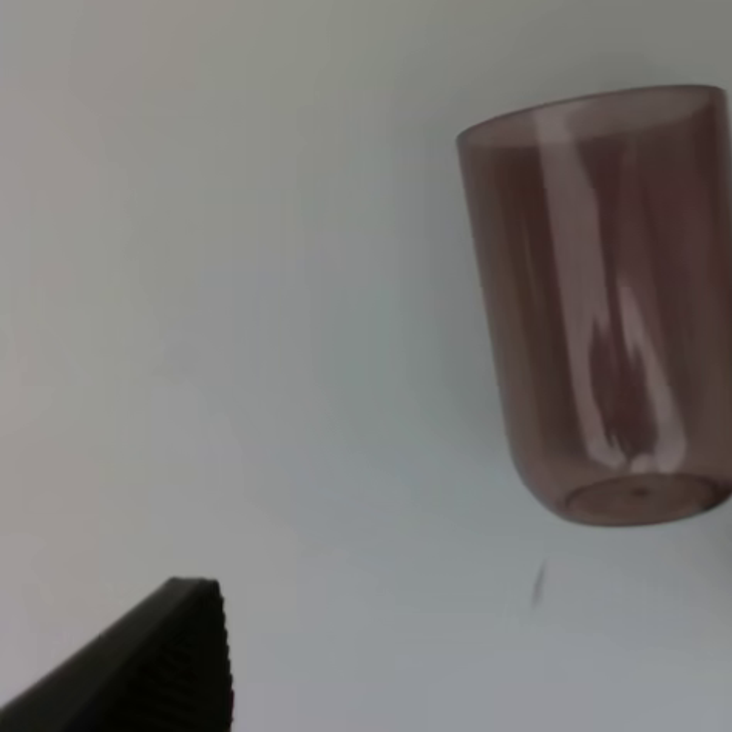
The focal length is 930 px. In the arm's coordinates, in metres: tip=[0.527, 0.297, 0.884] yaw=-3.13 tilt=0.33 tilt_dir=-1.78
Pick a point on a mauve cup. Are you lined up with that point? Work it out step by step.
Mauve cup: at (603, 195)
Going straight down, the gripper lands at: (471, 422)
Error right in the image ≈ 0.029 m
Error up in the image ≈ 0.063 m
Image right, in the arm's axes = (cos(yaw), sin(yaw)) = (cos(-3.13), sin(-3.13)) = (-1.000, -0.012)
Image up, in the arm's axes = (-sin(yaw), cos(yaw)) = (0.012, -1.000)
Move = error right × image right + error up × image up = 0.029 × (-1.000, -0.012) + 0.063 × (0.012, -1.000) = (-0.028, -0.063) m
New position = tip + move = (0.527, 0.297) + (-0.028, -0.063) = (0.499, 0.234) m
Distance to move = √((-0.028)² + (-0.063)²) = 0.069 m
Lined up (within 0.02 m)? 0.069 ≥ 0.02, so no
